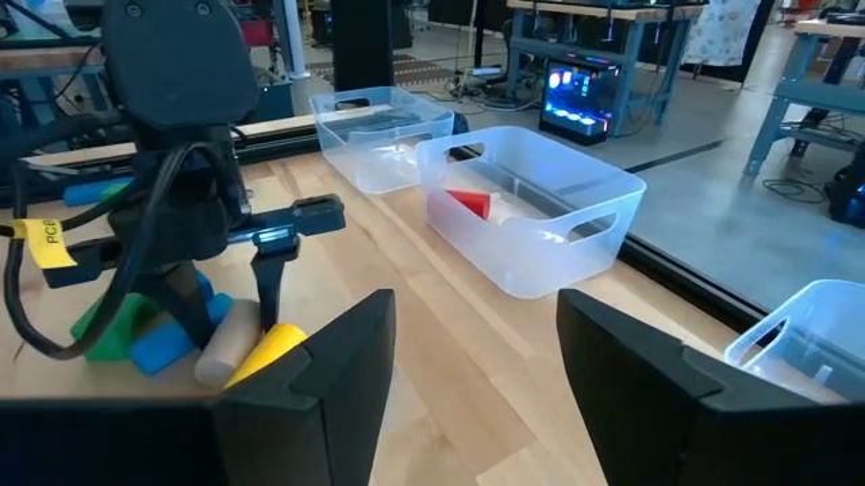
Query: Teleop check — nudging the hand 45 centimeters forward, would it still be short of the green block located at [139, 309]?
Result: no
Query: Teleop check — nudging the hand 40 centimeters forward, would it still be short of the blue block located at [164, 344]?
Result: no
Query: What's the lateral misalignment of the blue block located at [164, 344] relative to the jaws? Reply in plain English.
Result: Measured left/right from the fingertips, the blue block located at [164, 344] sits 20.1 centimeters to the left.
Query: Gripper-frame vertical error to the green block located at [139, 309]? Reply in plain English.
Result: The up/down move of the end effector in its own frame that lines it up with the green block located at [139, 309] is 10.8 centimeters down.
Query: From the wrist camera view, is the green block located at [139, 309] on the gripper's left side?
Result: yes
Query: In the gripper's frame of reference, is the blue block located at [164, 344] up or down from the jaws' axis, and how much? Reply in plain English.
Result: For the arm to point straight at the blue block located at [164, 344], its up/down shift in the tool frame is 12.1 centimeters down.
